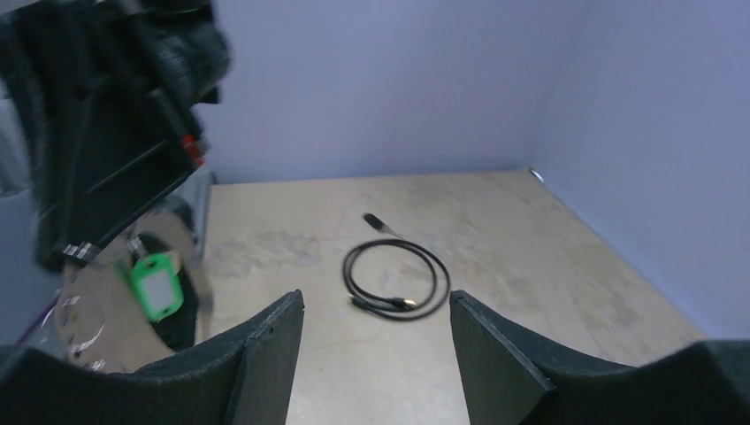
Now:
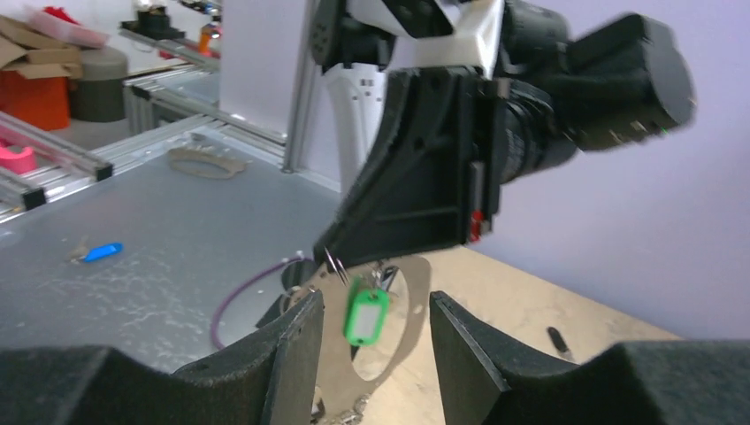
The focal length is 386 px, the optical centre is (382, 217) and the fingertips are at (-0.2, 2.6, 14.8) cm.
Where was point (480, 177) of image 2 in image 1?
[167, 103]
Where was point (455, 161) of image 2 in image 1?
[130, 98]
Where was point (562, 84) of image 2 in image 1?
out of view
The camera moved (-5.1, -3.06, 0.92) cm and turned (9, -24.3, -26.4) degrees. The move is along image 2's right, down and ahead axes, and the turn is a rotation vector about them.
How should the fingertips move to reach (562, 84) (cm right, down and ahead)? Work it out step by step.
In image 1: out of view, so can't triangulate
Depth by eye ≈ 23.4 cm
Right of the camera ≈ 11.0 cm
Down from the camera ≈ -8.2 cm
Offset = (right, down, depth) - fingertips = (11.0, -8.2, 23.4) - (-0.2, 2.6, 14.8) = (11.2, -10.8, 8.6) cm
Would closing now pinch that exact spot? no
